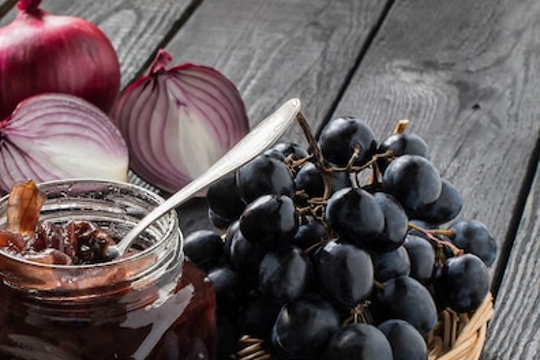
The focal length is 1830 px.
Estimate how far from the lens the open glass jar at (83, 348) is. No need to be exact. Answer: 64 centimetres from the camera.
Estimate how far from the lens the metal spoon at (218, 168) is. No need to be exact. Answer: 68 centimetres from the camera.
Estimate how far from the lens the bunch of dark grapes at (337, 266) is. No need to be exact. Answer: 67 centimetres from the camera.
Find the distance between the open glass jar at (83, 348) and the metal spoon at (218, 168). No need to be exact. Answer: Around 9 centimetres, point to point.
